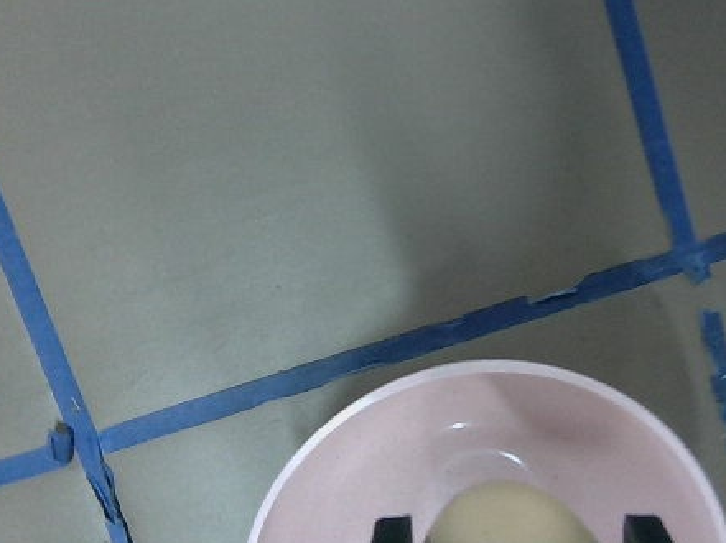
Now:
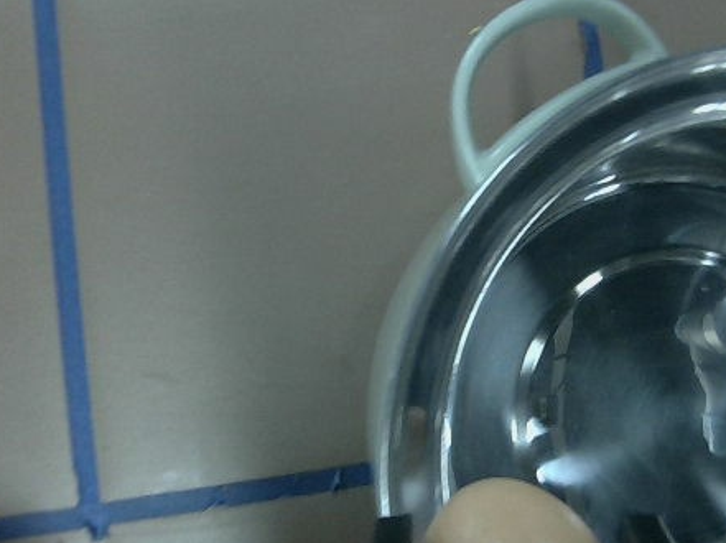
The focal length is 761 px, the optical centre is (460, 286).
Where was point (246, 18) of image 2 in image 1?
out of view
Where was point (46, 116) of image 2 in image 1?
out of view
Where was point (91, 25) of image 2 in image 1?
out of view
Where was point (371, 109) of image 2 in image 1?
out of view
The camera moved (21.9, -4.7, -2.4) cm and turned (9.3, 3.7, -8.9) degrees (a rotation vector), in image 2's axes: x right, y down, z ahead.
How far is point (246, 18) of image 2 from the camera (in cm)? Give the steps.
In image 1: out of view, so can't triangulate
Depth by eye ≈ 33.9 cm
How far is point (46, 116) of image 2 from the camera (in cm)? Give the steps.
In image 1: out of view, so can't triangulate
Depth by eye ≈ 32.7 cm
